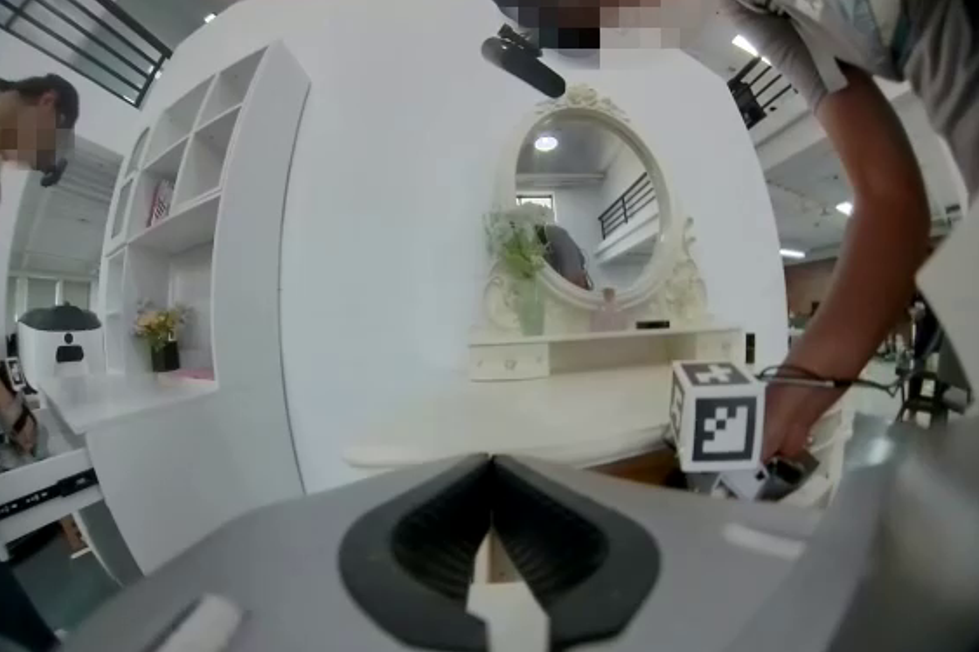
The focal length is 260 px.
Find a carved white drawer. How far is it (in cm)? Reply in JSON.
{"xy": [491, 360], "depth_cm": 54.8}
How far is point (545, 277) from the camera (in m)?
0.66
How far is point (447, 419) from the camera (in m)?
0.35
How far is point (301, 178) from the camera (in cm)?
72.3
